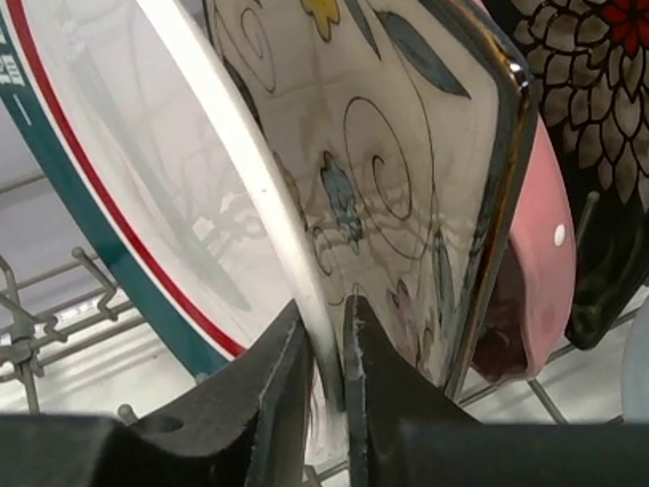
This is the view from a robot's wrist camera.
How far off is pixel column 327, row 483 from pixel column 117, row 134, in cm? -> Just about 18 centimetres.
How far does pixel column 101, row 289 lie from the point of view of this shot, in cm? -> Its depth is about 35 centimetres.
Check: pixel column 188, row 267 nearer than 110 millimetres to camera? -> No
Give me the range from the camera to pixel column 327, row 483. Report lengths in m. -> 0.28 metres from the camera.
